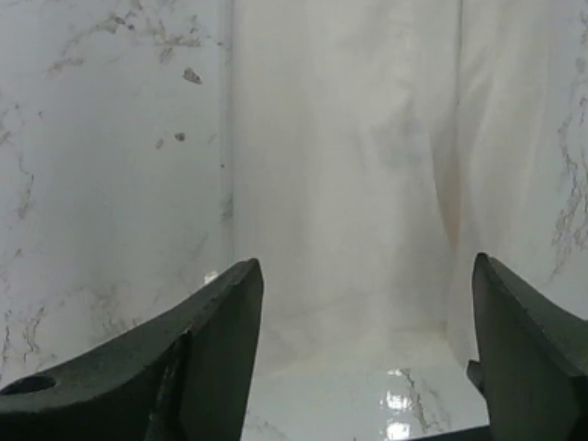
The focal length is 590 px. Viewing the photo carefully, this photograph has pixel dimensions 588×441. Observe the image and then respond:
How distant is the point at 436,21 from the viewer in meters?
0.40

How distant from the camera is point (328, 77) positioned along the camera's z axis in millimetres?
361

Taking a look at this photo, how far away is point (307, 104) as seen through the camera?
0.35 meters

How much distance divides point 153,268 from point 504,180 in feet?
0.84

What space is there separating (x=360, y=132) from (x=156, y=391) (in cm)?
30.7

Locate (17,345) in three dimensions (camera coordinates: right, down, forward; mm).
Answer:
(-127, 58, 295)

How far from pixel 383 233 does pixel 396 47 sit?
0.12 m

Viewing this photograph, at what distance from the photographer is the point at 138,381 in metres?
0.08

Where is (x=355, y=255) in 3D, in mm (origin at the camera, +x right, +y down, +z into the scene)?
(39, 22, 370)

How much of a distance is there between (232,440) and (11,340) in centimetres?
21.0

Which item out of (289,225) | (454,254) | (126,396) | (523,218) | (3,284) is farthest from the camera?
(523,218)

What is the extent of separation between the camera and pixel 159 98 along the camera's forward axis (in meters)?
0.32

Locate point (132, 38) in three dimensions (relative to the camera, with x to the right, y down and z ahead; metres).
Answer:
(-0.082, -0.094, 0.313)

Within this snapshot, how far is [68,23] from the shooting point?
0.30 meters

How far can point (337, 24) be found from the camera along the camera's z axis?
0.36 meters

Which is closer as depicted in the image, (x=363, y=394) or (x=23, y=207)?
(x=23, y=207)

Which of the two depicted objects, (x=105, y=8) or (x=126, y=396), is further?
(x=105, y=8)

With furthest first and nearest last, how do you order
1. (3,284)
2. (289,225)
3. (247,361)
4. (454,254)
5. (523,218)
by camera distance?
(523,218) > (454,254) > (289,225) > (3,284) > (247,361)

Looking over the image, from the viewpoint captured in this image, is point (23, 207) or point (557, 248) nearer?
point (23, 207)

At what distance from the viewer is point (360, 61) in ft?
1.22

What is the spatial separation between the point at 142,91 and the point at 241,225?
3.47 inches

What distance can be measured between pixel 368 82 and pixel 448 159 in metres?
0.08

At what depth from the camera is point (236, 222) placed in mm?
338
